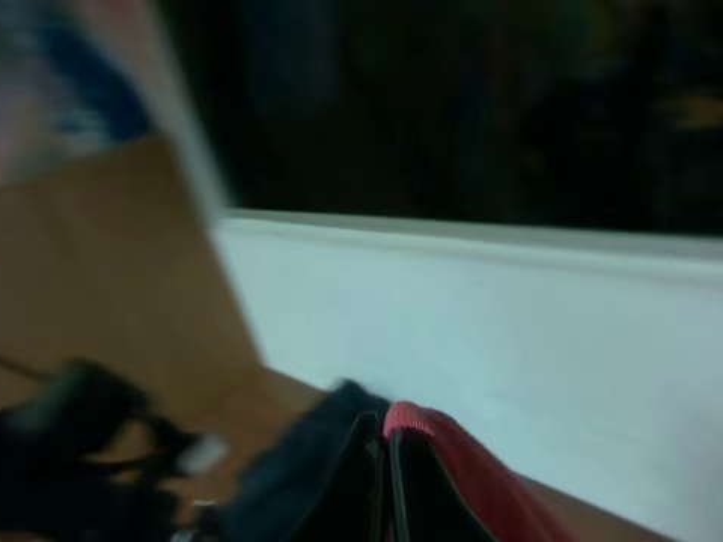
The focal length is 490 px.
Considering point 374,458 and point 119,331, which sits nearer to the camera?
point 374,458

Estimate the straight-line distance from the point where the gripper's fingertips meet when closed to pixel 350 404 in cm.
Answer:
77.8

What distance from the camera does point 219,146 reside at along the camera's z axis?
3.111 feet

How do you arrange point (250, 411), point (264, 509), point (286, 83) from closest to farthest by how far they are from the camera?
point (264, 509), point (286, 83), point (250, 411)

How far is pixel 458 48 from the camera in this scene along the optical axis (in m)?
0.525

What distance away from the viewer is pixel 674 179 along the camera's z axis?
0.437m

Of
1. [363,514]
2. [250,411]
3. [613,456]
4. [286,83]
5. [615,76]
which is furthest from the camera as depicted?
[250,411]

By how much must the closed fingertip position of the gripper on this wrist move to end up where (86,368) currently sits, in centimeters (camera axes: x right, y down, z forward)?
(-22.3, 4.3, 30.4)

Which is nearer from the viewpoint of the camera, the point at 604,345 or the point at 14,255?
the point at 604,345

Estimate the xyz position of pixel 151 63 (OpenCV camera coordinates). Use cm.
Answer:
(-38.1, -37.7, 89.9)

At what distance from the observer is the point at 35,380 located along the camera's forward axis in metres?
0.838

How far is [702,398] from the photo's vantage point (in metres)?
0.467

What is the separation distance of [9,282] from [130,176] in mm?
256

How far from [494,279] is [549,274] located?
0.070 m

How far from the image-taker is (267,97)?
784 millimetres

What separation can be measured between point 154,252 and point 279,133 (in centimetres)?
34.8

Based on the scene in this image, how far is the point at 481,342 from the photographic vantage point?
2.112 feet

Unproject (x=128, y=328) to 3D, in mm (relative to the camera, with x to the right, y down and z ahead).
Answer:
(-432, 108, 927)

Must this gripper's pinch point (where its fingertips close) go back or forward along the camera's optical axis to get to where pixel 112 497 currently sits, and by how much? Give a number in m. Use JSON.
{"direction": "forward", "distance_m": 0.298}

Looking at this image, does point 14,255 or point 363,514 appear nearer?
point 363,514

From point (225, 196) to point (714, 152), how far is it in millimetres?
839

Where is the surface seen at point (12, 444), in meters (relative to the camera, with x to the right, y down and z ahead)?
(-0.236, 0.118, 0.340)

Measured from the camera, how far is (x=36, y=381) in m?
0.839

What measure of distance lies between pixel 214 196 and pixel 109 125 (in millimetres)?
220

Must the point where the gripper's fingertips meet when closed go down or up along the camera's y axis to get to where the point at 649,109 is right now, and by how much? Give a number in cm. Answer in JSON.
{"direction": "up", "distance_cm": 18.0}

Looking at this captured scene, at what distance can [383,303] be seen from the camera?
0.749 m

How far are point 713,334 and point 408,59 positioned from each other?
0.432 metres
